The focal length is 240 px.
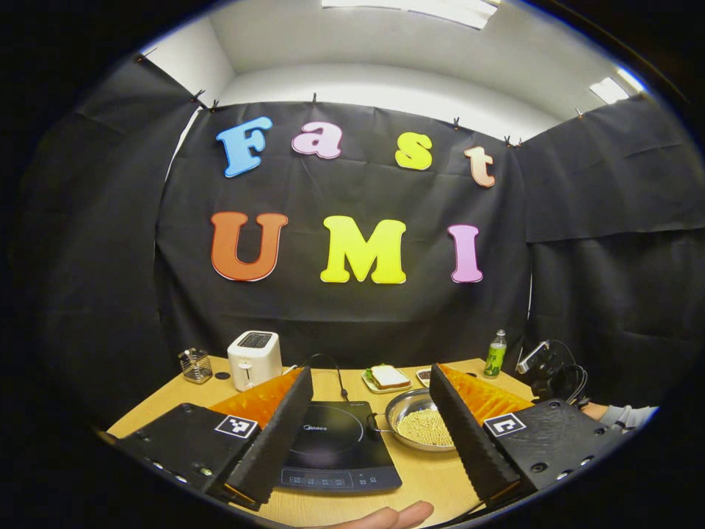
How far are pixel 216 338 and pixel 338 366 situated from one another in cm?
50.8

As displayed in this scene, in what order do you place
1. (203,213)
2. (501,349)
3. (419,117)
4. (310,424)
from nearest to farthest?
(310,424) < (501,349) < (203,213) < (419,117)

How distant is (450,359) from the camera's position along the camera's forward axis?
2.945 feet

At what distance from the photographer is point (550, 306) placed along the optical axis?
2.498 feet

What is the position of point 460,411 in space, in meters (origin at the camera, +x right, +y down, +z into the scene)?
(0.046, 0.075, 0.078)

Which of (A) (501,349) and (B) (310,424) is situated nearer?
(B) (310,424)

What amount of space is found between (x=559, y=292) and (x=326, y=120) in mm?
1404

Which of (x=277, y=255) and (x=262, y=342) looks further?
(x=277, y=255)

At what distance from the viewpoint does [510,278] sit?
3.082 feet

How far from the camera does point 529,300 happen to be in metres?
0.93

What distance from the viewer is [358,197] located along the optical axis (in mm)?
923

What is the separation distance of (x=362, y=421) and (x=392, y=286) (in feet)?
1.95

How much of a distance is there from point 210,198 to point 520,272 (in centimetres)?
147.9

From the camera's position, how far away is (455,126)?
100.5 cm

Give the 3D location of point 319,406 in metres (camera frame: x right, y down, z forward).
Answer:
(-0.089, 0.392, 0.473)

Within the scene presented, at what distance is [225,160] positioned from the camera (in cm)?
85.6

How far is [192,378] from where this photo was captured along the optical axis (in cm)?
49.6

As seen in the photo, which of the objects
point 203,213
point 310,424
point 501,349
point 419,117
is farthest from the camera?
point 419,117

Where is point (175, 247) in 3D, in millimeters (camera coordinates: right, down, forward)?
(-733, -79, 765)

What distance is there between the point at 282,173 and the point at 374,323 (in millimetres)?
789

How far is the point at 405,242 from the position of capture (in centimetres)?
93.3

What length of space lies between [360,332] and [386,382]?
27.8 cm

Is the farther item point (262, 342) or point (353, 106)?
point (353, 106)
